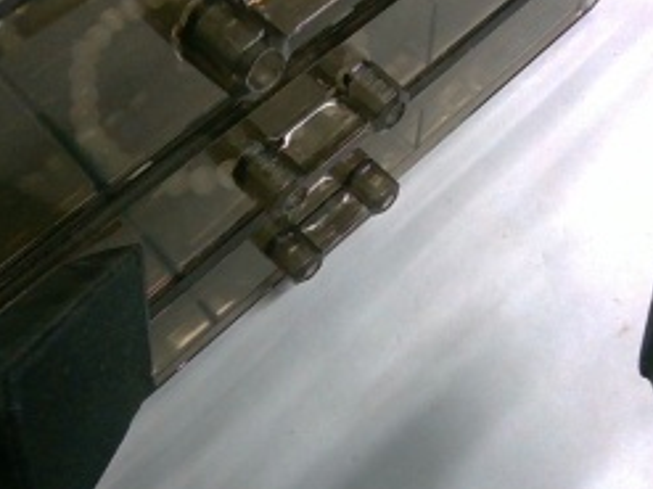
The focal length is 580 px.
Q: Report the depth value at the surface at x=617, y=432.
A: 0.133 meters
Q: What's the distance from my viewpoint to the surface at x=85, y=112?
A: 0.072 meters
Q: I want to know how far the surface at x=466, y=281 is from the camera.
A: 0.149 meters
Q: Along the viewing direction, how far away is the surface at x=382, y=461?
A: 0.133 meters
